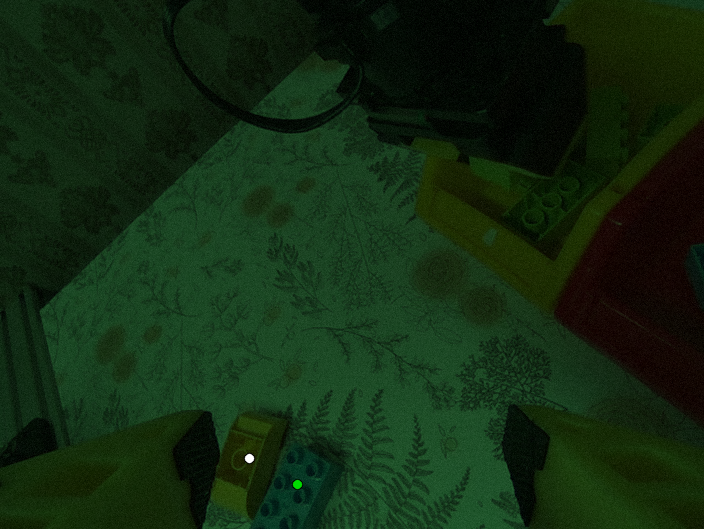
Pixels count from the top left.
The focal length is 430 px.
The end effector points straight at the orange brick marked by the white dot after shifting 69 mm to the left and 158 mm down.
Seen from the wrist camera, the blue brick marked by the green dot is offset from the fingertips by 35 mm to the left.
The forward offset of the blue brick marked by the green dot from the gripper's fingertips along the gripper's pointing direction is 109 mm.
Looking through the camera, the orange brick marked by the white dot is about 276 mm away.
